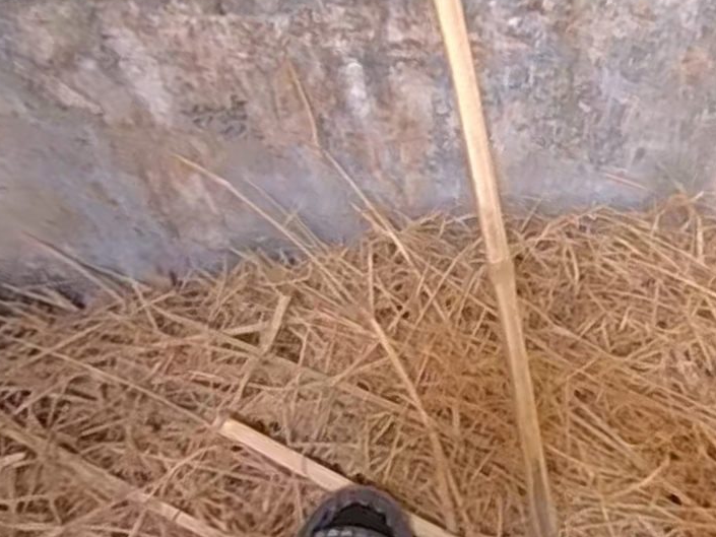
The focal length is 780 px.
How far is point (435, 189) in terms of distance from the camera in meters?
0.94

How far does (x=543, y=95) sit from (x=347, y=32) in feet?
0.69

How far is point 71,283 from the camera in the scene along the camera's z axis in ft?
4.04

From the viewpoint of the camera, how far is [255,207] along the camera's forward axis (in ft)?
3.32

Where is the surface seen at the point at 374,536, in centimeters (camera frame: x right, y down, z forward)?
(2.6, 27.7, 84.2)

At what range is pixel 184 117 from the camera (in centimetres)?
92.6

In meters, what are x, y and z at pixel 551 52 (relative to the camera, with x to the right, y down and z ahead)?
(0.198, -0.218, 0.746)

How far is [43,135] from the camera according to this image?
0.99 meters

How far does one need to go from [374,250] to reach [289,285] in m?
0.12

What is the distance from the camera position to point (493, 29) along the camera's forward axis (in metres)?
0.74

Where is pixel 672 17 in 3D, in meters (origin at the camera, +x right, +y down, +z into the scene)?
(0.300, -0.238, 0.682)

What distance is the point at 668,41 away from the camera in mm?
702

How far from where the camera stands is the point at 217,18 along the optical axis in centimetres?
80.7

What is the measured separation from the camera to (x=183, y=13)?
2.660 ft
